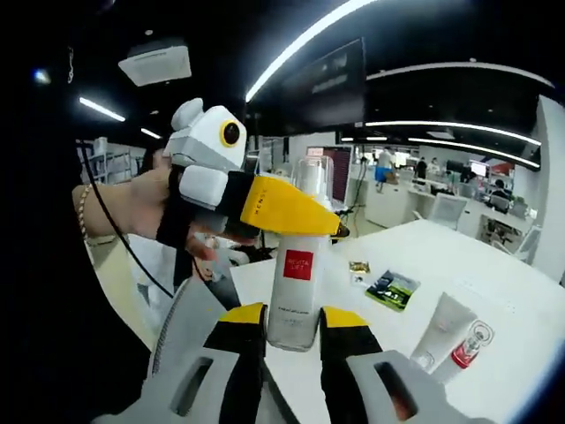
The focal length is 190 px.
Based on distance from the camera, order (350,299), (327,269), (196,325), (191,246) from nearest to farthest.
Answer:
(191,246), (196,325), (350,299), (327,269)

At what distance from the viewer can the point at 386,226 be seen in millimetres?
2723

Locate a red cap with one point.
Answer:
[464,353]

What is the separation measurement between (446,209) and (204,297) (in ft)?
6.639

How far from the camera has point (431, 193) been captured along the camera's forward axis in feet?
7.129

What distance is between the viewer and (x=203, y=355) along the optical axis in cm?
5.1

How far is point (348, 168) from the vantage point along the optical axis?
0.663 m

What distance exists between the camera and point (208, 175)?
10.3 cm

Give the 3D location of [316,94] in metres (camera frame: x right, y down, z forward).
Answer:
(0.093, -0.528, 0.647)

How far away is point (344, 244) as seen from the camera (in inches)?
28.34

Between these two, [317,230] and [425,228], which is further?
[425,228]

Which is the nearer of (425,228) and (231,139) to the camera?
(231,139)

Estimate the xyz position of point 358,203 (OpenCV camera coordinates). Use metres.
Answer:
(1.475, -0.382, 4.068)

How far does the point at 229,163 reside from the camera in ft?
0.556

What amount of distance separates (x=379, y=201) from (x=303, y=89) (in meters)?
2.505

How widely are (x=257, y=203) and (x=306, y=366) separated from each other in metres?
0.309

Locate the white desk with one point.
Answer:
(512, 310)

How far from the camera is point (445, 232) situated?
2.672 ft

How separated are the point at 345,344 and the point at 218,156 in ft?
0.558
